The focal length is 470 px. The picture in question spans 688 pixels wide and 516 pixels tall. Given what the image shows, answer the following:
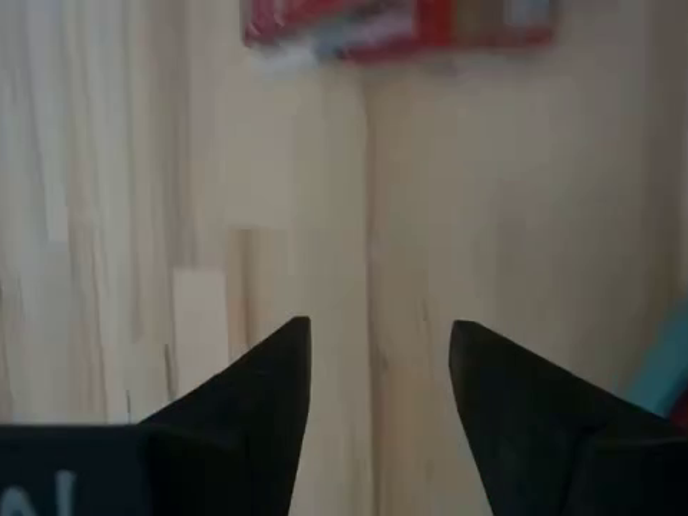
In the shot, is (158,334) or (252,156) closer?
(252,156)

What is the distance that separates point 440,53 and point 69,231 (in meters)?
0.278

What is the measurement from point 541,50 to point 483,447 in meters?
0.183

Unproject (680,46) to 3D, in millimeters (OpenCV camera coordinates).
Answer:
(135, -85, 184)

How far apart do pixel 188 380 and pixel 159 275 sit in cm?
7.1

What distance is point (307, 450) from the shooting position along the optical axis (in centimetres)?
27.1

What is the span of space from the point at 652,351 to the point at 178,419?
0.206 m

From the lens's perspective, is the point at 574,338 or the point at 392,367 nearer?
the point at 574,338

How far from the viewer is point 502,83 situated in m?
0.211

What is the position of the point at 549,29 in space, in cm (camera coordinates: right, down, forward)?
(8.8, -9.8, 19.8)

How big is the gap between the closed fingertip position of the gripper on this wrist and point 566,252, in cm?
13.5

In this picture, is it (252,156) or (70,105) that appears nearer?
(252,156)

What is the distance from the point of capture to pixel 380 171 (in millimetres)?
238

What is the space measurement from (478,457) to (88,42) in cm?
34.7

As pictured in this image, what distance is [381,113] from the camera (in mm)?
235

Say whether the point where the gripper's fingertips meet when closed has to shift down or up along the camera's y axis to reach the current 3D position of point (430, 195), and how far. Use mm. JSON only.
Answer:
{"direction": "up", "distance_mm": 51}

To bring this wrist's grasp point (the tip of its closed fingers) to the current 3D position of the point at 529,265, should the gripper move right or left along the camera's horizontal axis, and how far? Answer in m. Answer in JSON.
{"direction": "right", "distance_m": 0.075}

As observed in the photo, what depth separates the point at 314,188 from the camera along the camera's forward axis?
253mm

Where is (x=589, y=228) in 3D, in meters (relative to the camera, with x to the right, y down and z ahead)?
(0.108, -0.013, 0.203)

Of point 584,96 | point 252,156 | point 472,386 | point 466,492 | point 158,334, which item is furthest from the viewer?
point 158,334

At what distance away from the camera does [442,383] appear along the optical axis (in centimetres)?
23.6

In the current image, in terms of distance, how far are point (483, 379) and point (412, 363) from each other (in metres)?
0.158

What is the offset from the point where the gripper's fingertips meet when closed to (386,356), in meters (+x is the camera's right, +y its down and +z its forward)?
(0.012, 0.032, 0.137)

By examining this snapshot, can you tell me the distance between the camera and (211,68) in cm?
27.2

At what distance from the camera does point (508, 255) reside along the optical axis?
21.8 cm

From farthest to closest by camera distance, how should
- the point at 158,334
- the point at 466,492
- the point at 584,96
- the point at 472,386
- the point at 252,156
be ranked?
the point at 158,334 > the point at 252,156 > the point at 466,492 > the point at 584,96 > the point at 472,386

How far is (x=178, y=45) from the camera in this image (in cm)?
28.0
